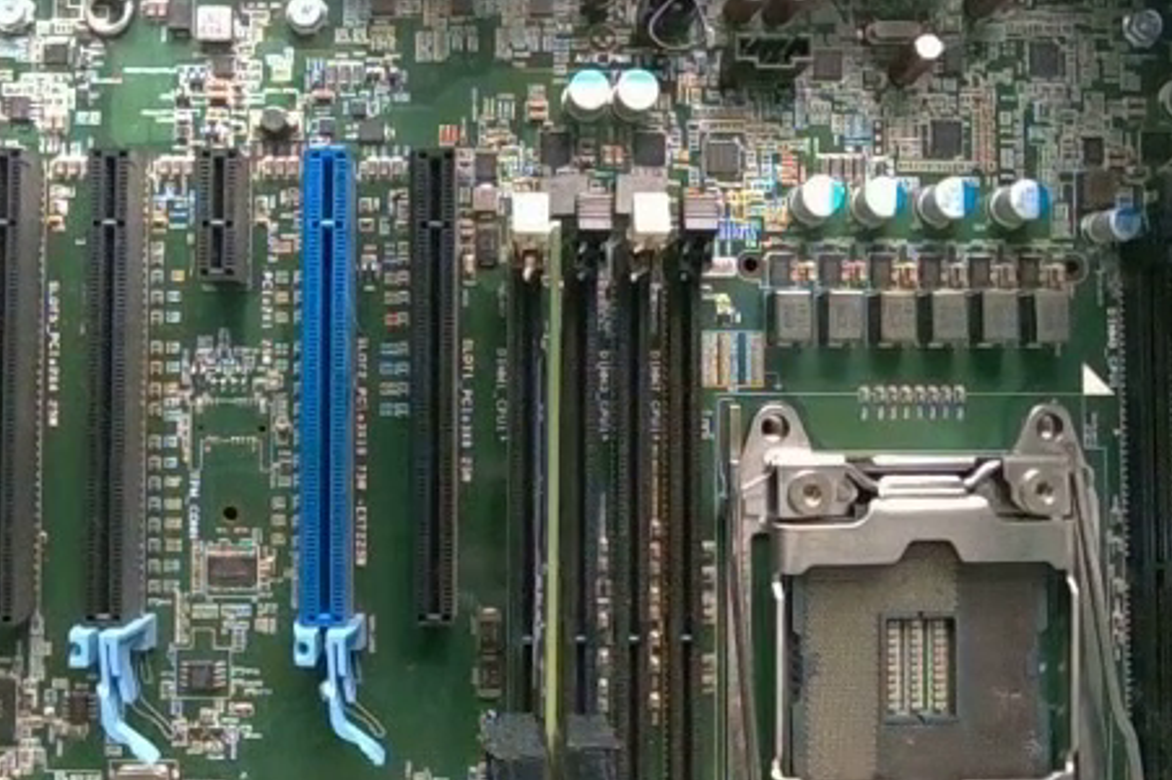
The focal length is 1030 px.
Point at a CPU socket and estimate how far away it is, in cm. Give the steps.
Position in the image: (918, 640)
Endpoints: (731, 659), (1115, 663)
Apparent size = √((1115 - 731)² + (663 - 659)²) = 384 px
True size ≈ 7.9 cm
Distance = focal length · true size / apparent size = 1030 · 7.9 / 384 = 21.2 cm
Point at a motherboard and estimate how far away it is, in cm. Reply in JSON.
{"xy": [219, 510], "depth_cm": 20.4}
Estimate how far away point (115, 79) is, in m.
0.207
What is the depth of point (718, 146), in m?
0.209
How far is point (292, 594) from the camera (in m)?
0.204
